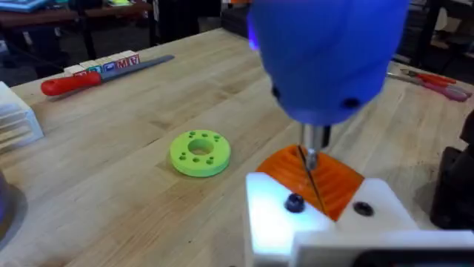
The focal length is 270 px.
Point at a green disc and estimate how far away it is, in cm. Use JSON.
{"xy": [200, 149], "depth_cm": 41.8}
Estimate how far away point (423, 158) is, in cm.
45.7
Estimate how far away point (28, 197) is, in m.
0.328
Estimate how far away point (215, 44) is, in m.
0.788
